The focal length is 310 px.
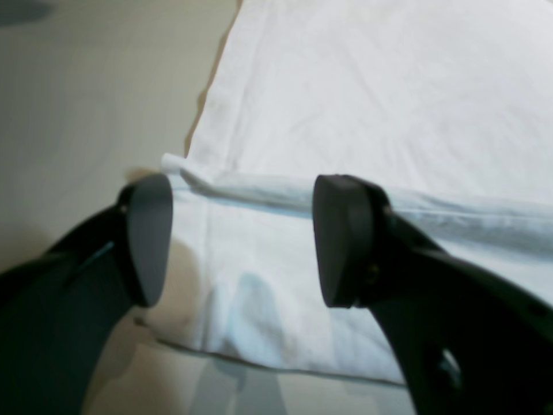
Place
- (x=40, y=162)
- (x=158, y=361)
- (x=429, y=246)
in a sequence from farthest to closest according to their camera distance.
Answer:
(x=40, y=162)
(x=158, y=361)
(x=429, y=246)

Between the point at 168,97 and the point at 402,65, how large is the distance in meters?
0.19

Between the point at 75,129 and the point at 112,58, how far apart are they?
0.267 ft

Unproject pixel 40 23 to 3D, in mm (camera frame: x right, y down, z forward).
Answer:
(-224, -174, 276)

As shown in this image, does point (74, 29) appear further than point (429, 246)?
Yes

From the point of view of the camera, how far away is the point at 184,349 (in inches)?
5.92

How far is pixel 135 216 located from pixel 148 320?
0.312ft

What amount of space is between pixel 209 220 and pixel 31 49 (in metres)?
0.24

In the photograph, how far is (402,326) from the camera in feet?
0.26

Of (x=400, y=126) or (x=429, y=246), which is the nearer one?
(x=429, y=246)

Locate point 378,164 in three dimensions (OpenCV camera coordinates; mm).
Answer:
(67, -29, 216)

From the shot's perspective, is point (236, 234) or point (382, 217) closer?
point (382, 217)

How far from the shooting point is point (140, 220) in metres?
0.09

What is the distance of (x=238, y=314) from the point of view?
15.8 cm

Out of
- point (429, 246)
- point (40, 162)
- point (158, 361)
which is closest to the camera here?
point (429, 246)

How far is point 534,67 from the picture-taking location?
27.9cm

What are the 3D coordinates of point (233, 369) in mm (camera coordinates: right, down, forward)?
(-21, 78, 147)

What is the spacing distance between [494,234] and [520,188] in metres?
0.05

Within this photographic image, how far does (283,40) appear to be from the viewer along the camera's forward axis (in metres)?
0.28

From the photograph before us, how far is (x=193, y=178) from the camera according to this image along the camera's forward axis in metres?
0.20

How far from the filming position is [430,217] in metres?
0.20

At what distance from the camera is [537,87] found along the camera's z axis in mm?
266

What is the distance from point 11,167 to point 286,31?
0.25 meters
